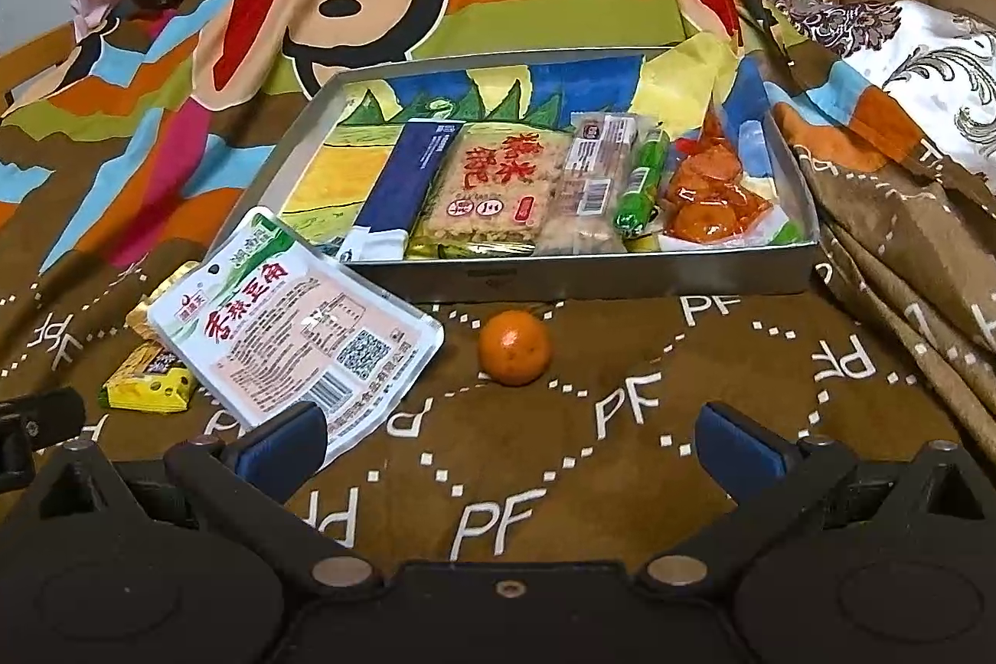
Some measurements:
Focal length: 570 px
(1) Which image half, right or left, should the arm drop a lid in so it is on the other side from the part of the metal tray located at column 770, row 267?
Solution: left
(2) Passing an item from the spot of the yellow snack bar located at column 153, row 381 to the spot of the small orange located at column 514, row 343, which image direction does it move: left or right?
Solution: right
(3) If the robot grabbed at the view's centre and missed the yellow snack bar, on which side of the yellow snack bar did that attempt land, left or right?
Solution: right
